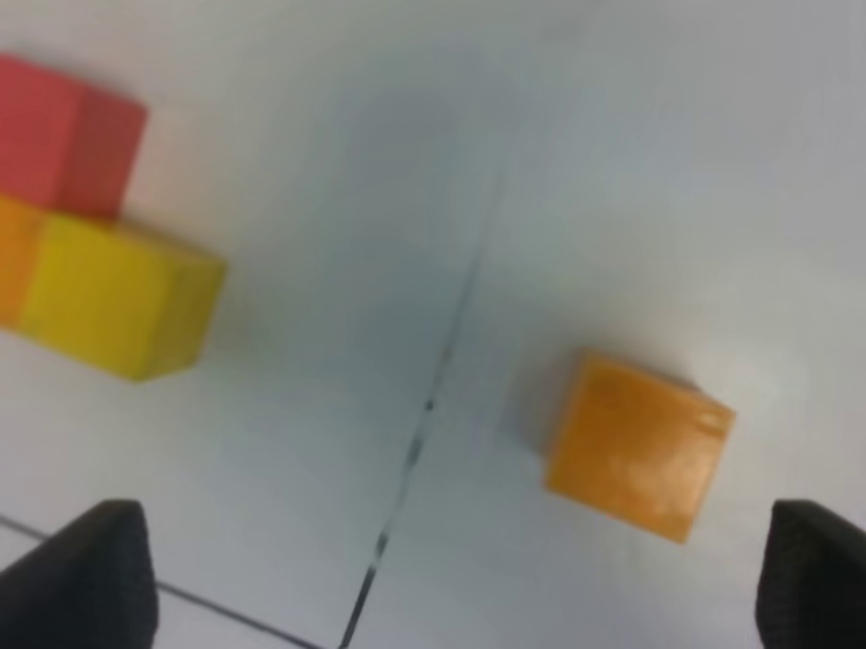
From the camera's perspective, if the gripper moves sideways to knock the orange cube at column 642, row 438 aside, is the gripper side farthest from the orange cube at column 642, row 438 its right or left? Left
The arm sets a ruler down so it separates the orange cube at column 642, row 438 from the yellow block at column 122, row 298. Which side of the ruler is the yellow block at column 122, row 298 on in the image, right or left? Left
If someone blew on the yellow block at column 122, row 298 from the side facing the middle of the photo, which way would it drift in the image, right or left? Left
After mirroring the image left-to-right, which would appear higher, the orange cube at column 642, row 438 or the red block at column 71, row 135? The red block
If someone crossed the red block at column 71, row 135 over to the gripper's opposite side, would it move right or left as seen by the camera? Right
